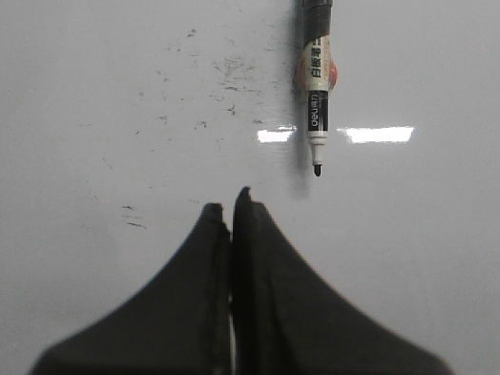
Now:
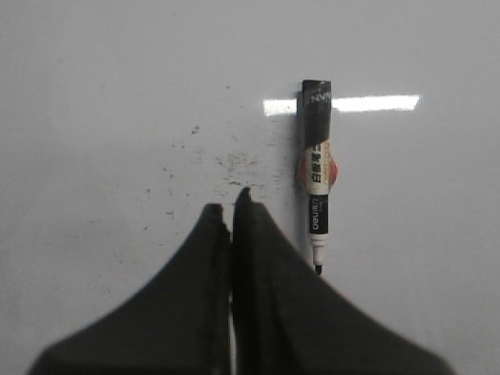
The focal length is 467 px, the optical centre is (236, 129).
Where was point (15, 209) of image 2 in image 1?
[1, 110]
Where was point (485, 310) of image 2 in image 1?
[494, 224]
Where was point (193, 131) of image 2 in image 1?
[189, 34]
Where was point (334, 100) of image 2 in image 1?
[334, 5]
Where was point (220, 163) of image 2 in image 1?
[217, 68]
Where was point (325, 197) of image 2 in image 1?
[325, 93]
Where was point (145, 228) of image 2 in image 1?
[137, 133]
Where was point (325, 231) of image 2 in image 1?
[325, 128]
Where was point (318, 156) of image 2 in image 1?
[318, 50]
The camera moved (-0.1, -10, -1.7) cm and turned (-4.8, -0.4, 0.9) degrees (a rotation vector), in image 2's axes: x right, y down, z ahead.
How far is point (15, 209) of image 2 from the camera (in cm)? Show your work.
In image 1: (1, 110)
Lens distortion: small
Corrected for the turn = (1, 110) rotated by (4.8, 0.4, -0.9) degrees = (3, 74)
Parallax in y = 74 - 209 = -135 px
Pixels from centre = 74 - 129 = -55 px
Depth = (focal length * move down - pixels from centre * move ahead) / parallax = (467 * (-10) - (-55) * (-1.7)) / (-135) = (-4670 - 93.5) / (-135) = -4763.5 / (-135) = 35.3 cm
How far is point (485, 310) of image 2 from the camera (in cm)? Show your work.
In image 1: (494, 224)
Lens distortion: small
Corrected for the turn = (494, 224) rotated by (4.8, 0.4, -0.9) degrees = (496, 180)
Parallax in y = 180 - 310 = -130 px
Pixels from centre = 180 - 129 = 51 px
Depth = (focal length * move down - pixels from centre * move ahead) / parallax = (467 * (-10) - 51 * (-1.7)) / (-130) = (-4670 - (-86.7)) / (-130) = -4583.3 / (-130) = 35.3 cm
